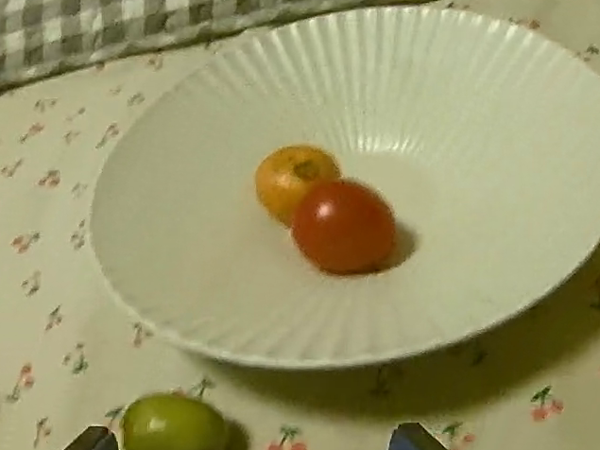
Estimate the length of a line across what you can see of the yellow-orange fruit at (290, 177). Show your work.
True span ≈ 3.4 cm
Edge pixels: (262, 205), (321, 148)
Span in the image = √((321 − 262)² + (205 − 148)²) = 82 px
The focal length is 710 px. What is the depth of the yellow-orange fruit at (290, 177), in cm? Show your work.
Distance = focal length × true span ÷ span in the image = 710 × 3.4 ÷ 82 = 29.4 cm
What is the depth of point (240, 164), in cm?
31.5
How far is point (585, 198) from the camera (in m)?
0.22
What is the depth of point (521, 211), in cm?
24.9
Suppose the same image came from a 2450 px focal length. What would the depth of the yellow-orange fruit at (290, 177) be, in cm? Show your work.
Distance = focal length × true span ÷ span in the image = 2450 × 3.4 ÷ 82 = 101.6 cm
